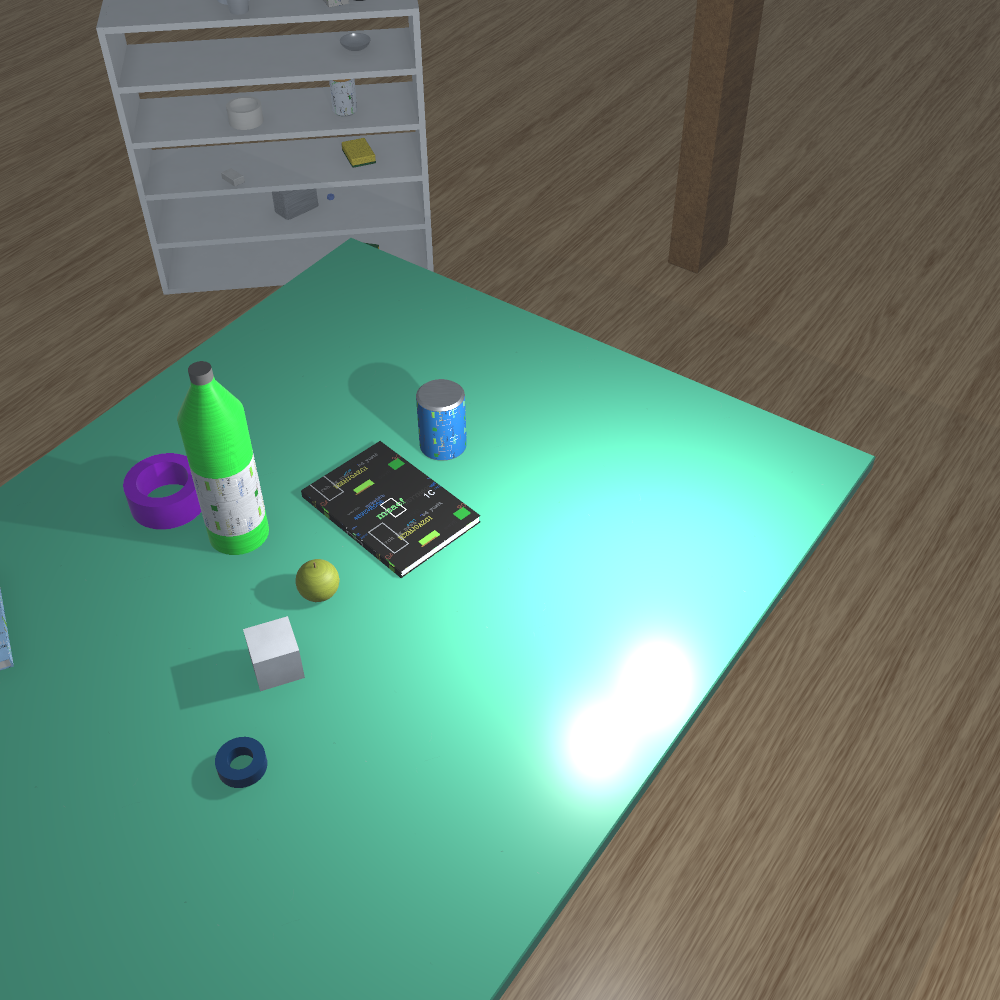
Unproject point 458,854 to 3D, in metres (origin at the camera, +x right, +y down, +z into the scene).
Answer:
(-0.049, 0.415, 1.397)

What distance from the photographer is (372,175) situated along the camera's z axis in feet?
10.837

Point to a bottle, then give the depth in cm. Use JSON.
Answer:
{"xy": [222, 464], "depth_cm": 160.0}

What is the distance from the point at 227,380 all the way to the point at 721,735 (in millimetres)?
1200

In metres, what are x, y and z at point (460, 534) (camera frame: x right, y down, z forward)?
(-0.058, 0.051, 1.751)

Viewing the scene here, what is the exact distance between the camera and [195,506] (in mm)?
1769

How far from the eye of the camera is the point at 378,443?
1.870 meters

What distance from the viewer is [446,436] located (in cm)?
182.1

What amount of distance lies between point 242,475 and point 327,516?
181 mm

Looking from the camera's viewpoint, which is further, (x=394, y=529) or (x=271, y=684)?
(x=394, y=529)

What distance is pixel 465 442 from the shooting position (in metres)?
1.867

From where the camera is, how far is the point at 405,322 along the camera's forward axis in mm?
2110

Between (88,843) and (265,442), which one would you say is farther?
(265,442)

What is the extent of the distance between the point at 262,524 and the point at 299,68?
5.872 feet

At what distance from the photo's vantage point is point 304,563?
1653 millimetres

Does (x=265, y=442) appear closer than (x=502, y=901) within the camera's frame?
No

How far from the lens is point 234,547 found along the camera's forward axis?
5.629 ft

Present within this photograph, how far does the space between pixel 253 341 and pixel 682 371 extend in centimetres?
146.3
